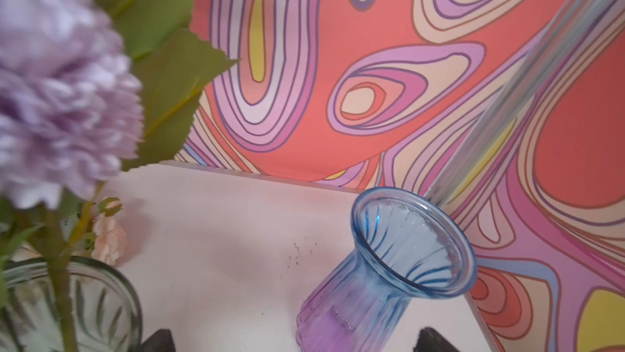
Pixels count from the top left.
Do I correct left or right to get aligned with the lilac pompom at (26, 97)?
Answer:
Left
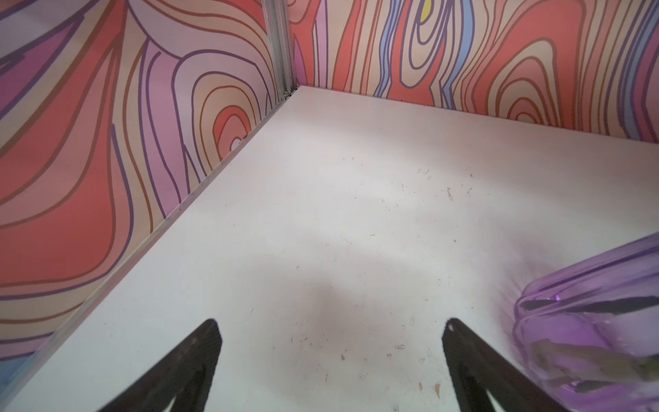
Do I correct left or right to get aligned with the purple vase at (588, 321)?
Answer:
Right
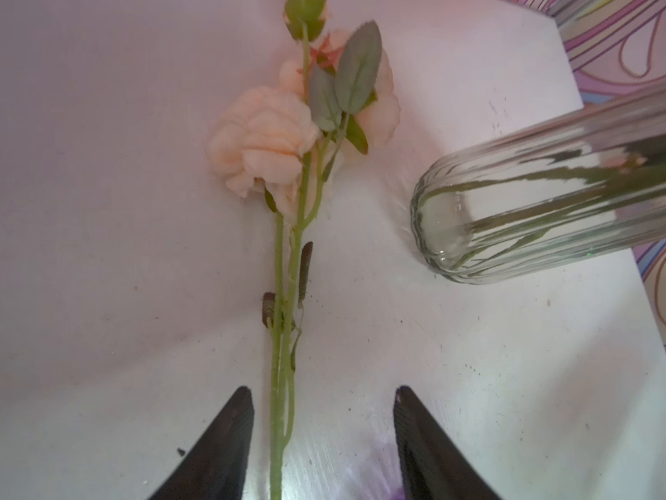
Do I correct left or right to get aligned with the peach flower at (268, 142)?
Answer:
Left
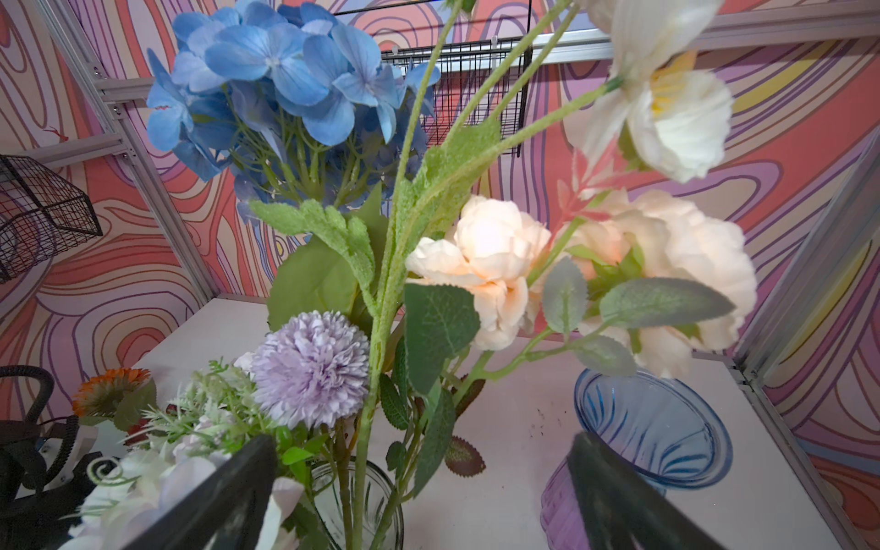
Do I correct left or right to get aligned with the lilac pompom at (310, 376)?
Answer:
Left
